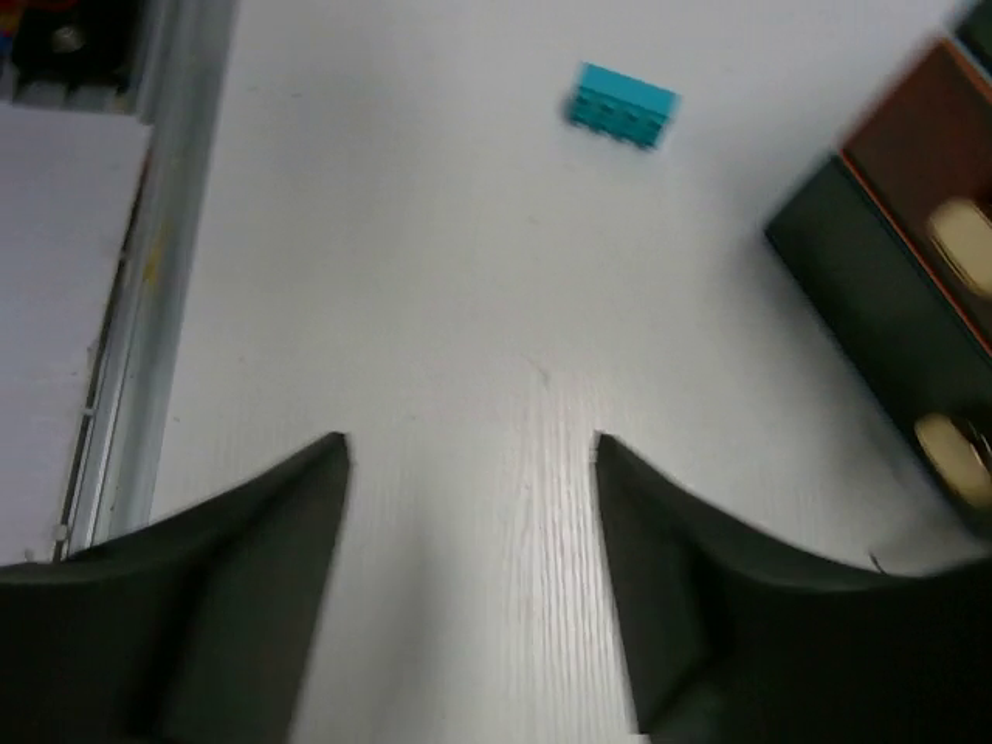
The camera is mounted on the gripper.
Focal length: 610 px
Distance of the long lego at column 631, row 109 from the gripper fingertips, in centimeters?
30.6 centimeters away.
